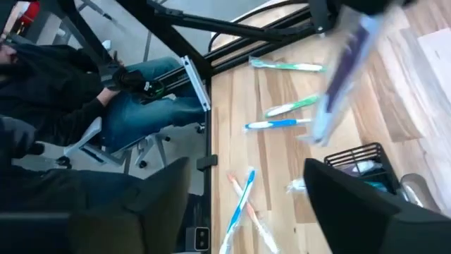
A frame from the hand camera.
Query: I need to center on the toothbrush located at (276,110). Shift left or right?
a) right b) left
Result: a
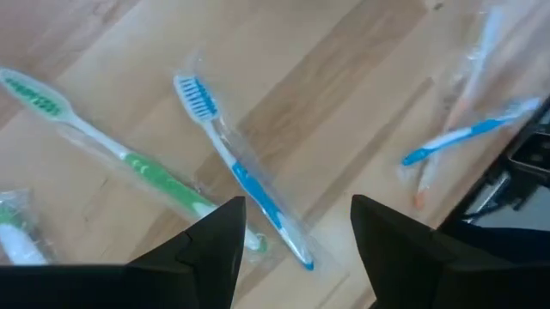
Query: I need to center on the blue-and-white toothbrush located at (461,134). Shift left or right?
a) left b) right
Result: b
